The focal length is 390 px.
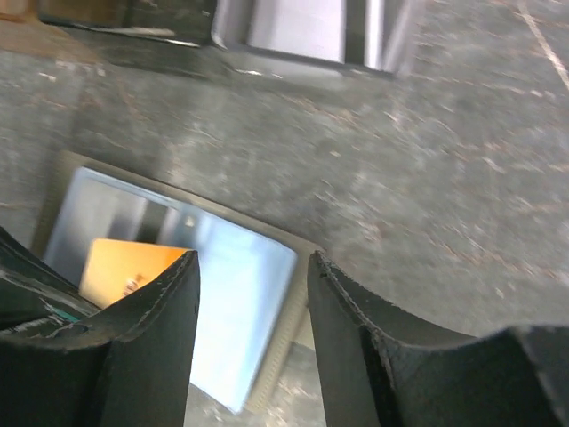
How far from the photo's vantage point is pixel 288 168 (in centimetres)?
22.3

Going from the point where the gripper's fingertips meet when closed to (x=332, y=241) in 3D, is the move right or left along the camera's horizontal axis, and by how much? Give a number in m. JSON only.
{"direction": "right", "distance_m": 0.039}

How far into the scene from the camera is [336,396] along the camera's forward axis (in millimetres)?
96

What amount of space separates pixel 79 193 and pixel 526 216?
0.256 m

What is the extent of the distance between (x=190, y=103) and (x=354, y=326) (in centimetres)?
18.1

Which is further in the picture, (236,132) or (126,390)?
(236,132)

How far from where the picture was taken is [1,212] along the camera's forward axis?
0.225 meters

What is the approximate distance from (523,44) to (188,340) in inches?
9.16

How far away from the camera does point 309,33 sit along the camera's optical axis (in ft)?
0.672

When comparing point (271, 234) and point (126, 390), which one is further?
point (271, 234)

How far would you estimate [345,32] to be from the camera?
20.6 cm

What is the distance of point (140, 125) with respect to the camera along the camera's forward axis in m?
0.223

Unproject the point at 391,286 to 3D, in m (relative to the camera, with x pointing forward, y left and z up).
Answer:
(0.225, -0.061, -0.042)

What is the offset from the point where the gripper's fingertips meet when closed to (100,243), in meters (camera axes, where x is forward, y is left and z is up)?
(0.034, 0.078, 0.003)

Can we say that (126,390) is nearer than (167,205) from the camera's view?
Yes

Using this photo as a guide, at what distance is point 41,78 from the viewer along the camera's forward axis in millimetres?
223

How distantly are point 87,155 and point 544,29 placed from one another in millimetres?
269

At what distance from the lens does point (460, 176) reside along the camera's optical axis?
223 millimetres

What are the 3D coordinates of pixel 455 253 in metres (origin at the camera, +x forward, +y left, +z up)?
(0.224, -0.096, -0.023)

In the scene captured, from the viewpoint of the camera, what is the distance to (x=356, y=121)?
0.222m

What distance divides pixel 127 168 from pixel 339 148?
12.5cm

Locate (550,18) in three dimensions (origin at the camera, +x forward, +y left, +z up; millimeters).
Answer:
(220, -145, 107)

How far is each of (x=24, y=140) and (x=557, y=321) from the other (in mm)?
330

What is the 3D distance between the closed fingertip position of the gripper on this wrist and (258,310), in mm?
75

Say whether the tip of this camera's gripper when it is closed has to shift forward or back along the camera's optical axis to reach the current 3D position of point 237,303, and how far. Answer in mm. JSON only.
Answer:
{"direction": "forward", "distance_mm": 64}
